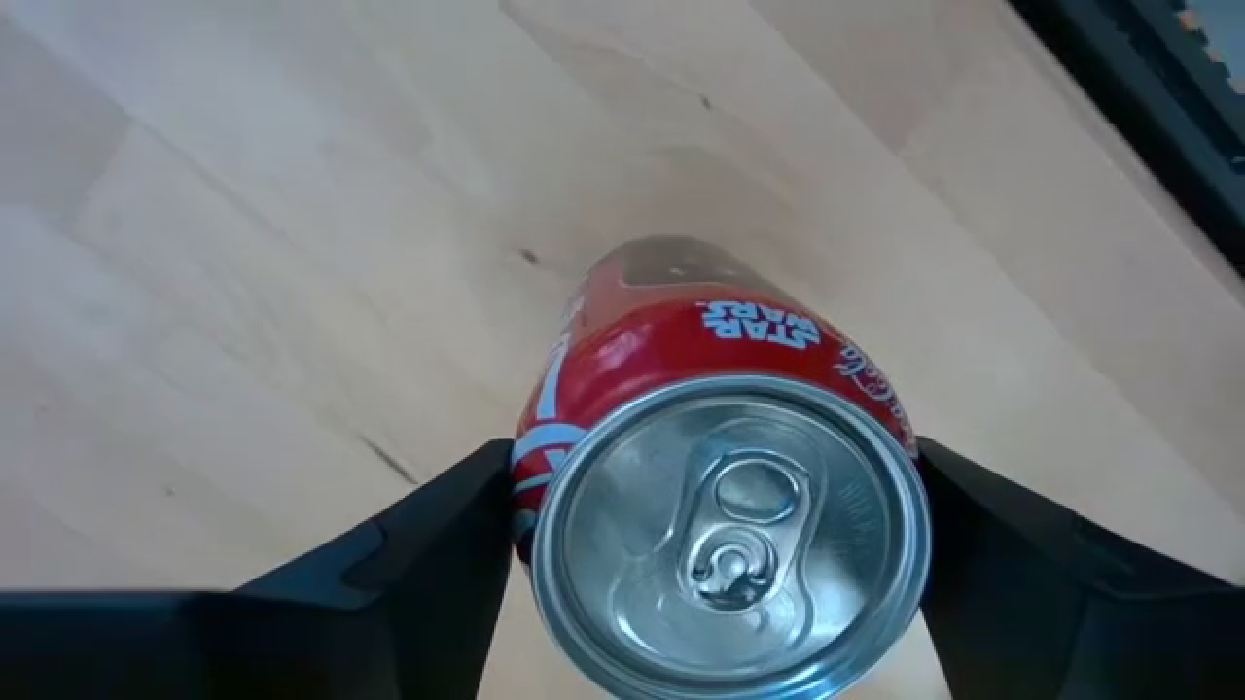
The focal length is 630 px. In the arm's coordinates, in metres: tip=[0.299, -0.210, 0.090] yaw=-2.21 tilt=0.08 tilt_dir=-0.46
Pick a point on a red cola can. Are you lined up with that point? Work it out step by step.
Red cola can: pixel (724, 516)
Spot straight below the gripper: (686, 466)
Offset right in the image ~ 0.004 m
Offset up in the image ~ 0.003 m
Image right, in the arm's axes = (cos(yaw), sin(yaw)) = (cos(-2.21), sin(-2.21)) = (-0.597, -0.803)
Image up, in the arm's axes = (-sin(yaw), cos(yaw)) = (0.803, -0.597)
Move = offset right * image right + offset up * image up = 0.004 * (-0.597, -0.803) + 0.003 * (0.803, -0.597) = (0.000, -0.005) m
Target = tip + move = (0.299, -0.210) + (0.000, -0.005) = (0.299, -0.215) m
Distance to move = sqrt(0.000**2 + (-0.005)**2) = 0.005 m
Lined up (within 0.02 m)? 0.005 < 0.02, so yes
